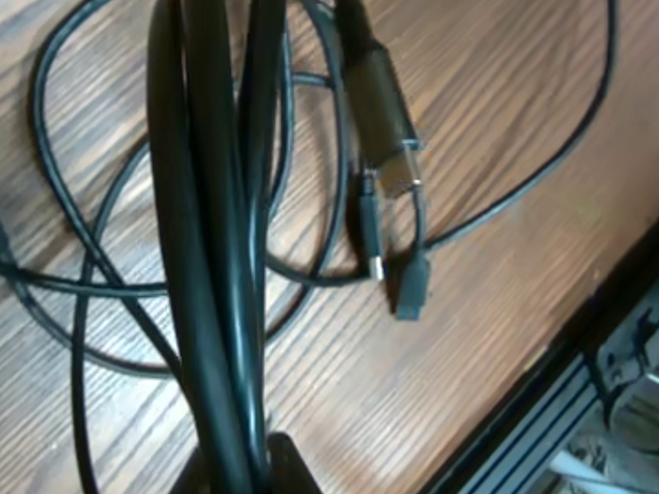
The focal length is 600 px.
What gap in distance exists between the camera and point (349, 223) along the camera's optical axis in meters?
0.271

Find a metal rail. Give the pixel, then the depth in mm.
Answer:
[623,338], 391 mm

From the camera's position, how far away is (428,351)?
330 mm

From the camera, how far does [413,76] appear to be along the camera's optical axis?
0.870 ft

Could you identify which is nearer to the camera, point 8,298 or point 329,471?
point 8,298

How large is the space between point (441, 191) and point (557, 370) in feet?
0.528

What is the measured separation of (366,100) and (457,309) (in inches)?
6.57

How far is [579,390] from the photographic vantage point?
0.398 m

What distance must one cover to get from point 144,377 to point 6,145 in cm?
10.5

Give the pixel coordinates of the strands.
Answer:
(221,228)

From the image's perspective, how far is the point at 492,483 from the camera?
0.374 meters

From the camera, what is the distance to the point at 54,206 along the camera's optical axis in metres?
0.192

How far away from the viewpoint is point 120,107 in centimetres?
19.5

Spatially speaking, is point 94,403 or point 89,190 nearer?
point 89,190

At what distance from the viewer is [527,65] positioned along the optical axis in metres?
0.304

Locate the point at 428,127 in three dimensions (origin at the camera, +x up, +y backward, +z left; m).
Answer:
(0.054, -0.279, -0.044)

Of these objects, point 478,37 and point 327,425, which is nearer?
point 478,37

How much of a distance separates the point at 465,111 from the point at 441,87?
20 mm

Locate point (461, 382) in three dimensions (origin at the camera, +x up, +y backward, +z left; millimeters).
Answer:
(-78, -356, -75)
